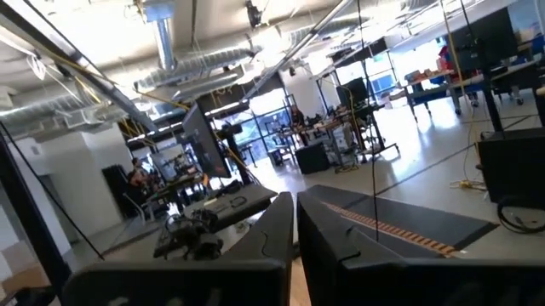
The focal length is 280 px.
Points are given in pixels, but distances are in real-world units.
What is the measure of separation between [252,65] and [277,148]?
211.4 cm

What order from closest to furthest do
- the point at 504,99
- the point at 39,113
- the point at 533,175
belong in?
the point at 533,175 < the point at 39,113 < the point at 504,99

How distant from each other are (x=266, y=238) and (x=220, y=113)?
689.0cm

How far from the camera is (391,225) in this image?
2.746 metres

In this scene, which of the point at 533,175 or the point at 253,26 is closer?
the point at 533,175

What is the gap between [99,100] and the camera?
17.336 feet

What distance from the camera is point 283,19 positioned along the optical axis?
582.2 centimetres

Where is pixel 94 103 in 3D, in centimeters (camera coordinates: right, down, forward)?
(-337.4, -101.1, 528.1)

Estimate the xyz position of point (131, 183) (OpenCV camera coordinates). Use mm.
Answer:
(-3022, 601, 6000)

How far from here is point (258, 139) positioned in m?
6.652

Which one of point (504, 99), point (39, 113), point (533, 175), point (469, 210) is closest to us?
point (533, 175)

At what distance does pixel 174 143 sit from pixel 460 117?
6.239m

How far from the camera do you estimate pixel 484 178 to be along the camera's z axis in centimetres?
243.1

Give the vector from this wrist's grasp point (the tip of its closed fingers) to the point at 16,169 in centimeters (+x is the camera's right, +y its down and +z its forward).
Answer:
(-62.7, 1.5, 55.7)

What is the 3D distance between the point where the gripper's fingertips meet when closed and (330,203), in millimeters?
3963

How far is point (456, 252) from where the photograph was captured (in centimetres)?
203.6

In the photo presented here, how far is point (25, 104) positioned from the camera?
15.692 ft

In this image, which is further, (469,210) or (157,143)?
(157,143)

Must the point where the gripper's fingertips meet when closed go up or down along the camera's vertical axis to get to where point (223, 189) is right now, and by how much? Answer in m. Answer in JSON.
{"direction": "down", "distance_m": 0.199}

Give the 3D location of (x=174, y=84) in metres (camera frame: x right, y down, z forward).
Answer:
(-2.223, -1.647, 6.377)

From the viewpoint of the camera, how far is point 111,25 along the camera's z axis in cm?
391.9

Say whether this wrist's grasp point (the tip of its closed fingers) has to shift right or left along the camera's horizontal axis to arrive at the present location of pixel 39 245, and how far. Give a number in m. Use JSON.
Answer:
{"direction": "left", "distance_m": 0.609}

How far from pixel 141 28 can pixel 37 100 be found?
2.406m

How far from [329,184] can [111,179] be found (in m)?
4.778

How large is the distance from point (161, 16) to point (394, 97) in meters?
4.893

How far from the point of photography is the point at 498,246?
1.945 meters
